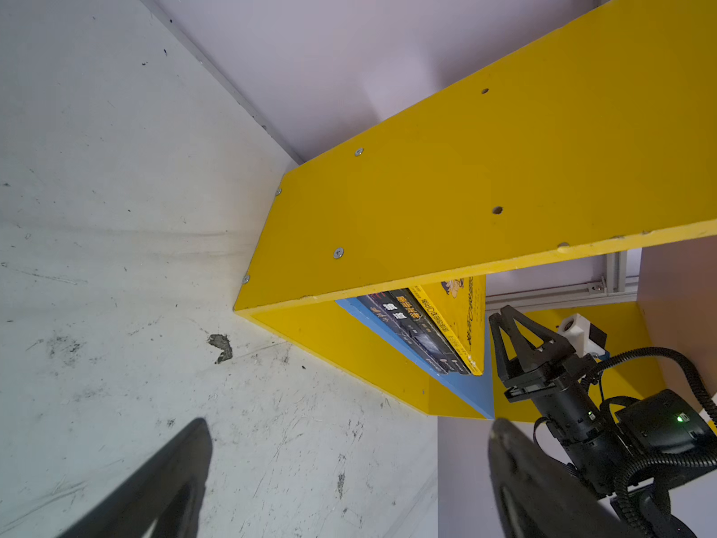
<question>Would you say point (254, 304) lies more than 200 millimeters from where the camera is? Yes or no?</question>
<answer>yes</answer>
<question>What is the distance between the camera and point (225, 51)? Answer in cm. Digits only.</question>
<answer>37.0</answer>
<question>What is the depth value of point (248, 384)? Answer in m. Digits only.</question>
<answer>0.328</answer>
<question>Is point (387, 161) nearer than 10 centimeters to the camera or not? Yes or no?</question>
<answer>no</answer>
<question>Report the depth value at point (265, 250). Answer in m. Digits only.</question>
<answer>0.347</answer>
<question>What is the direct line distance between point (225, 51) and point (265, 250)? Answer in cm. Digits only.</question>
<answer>24.1</answer>
